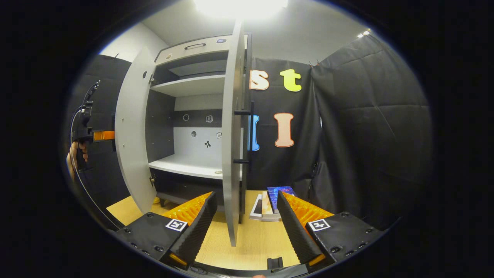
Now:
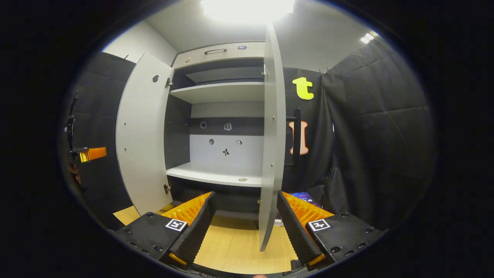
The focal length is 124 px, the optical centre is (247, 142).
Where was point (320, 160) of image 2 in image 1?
[306, 153]
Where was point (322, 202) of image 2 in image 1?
[308, 197]
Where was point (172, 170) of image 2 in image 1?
[155, 163]
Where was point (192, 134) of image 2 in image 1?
[175, 127]
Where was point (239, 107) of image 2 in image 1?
[220, 99]
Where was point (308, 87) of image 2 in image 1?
[296, 79]
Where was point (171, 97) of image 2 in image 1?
[153, 92]
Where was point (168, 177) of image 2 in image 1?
[151, 170]
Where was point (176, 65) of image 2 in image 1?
[158, 61]
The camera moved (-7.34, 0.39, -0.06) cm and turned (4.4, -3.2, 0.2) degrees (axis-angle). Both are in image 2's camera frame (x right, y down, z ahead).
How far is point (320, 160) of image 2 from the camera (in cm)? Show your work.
Match in image 1: (306, 153)
Lens distortion: too large to triangulate
Depth ≈ 95.7 cm
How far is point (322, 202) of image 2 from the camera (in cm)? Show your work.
Match in image 1: (308, 197)
Lens distortion: too large to triangulate
Depth ≈ 89.6 cm
